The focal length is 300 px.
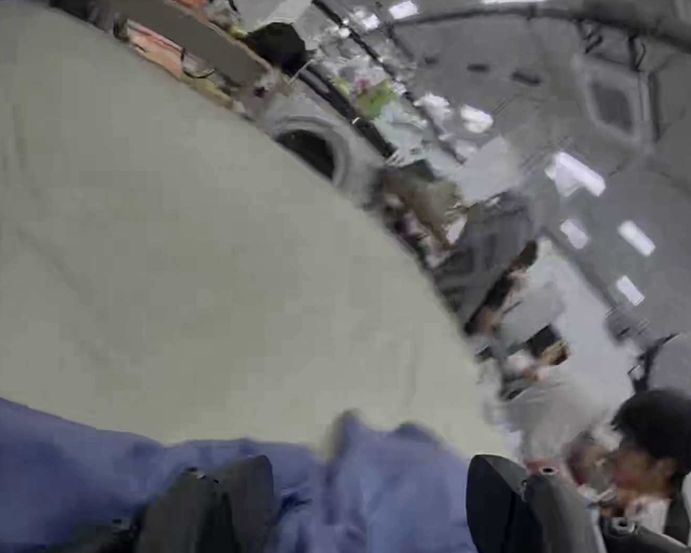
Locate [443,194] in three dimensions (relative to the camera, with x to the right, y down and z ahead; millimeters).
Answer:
(550, -480, 1633)

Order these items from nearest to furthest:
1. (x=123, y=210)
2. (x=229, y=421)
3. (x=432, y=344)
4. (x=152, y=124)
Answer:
(x=229, y=421) < (x=123, y=210) < (x=152, y=124) < (x=432, y=344)

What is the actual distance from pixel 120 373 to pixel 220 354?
83 mm

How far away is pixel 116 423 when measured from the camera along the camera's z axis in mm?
116

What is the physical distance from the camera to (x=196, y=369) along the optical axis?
18.5 centimetres

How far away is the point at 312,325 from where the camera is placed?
0.35 meters

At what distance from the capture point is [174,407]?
0.15 m

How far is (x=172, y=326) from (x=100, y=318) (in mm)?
55

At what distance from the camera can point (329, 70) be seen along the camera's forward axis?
1.21 meters

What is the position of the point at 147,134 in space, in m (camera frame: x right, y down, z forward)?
(-0.257, -0.194, 0.316)

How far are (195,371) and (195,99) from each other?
674 mm

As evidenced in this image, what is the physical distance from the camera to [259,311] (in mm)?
288

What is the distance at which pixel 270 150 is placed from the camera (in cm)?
79.3

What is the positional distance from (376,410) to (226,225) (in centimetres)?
28.6

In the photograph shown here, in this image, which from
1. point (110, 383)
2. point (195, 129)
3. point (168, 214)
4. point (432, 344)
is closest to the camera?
point (110, 383)

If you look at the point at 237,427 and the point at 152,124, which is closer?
the point at 237,427

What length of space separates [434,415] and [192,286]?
43.9 cm

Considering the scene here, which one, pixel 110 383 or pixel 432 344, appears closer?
pixel 110 383

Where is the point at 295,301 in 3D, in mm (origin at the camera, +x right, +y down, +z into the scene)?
(-61, 29, 360)

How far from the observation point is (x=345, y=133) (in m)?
1.25

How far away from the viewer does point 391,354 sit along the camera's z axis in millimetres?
493

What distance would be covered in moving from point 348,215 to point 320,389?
2.830ft

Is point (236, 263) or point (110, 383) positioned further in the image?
point (236, 263)
